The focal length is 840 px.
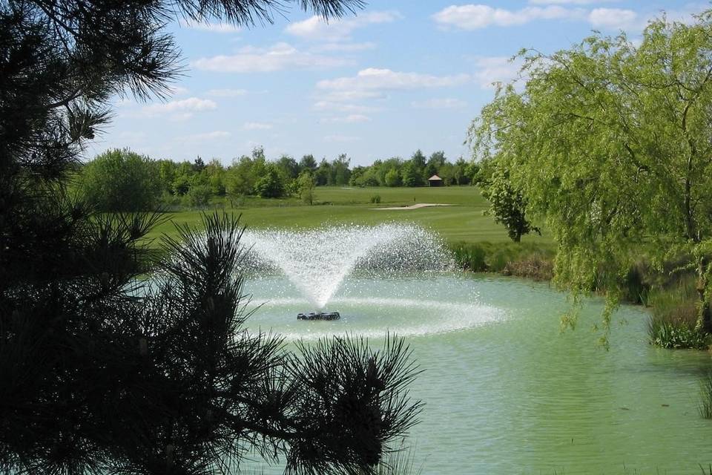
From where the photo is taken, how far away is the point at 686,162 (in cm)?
1370

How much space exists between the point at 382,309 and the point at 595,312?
4.80m

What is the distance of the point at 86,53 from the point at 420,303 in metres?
16.0

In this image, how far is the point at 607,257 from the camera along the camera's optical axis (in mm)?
13805

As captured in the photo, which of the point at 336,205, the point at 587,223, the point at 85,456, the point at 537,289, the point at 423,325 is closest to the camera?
the point at 85,456

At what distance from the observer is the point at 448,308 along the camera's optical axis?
63.0 feet

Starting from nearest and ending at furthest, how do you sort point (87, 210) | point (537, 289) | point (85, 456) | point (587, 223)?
point (85, 456), point (87, 210), point (587, 223), point (537, 289)

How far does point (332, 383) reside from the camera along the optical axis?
333cm

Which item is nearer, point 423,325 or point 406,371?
point 406,371

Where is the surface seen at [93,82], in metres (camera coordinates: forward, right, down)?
(4.74, -1.49, -0.88)

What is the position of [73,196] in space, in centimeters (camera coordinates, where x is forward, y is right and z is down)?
(451, -152, -22)

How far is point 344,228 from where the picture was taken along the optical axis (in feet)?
131

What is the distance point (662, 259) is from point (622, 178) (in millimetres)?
1940

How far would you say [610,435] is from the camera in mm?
9734

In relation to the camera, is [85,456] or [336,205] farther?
[336,205]

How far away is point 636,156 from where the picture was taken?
13.2m

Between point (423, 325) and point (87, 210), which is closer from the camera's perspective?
point (87, 210)

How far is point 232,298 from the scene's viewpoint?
3141 millimetres

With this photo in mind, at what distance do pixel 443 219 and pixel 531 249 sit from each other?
1842cm

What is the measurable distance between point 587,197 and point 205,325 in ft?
37.2

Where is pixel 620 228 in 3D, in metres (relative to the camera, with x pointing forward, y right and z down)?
(13.66, 4.30, -0.15)

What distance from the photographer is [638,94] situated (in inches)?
539

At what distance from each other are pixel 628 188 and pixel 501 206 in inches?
715
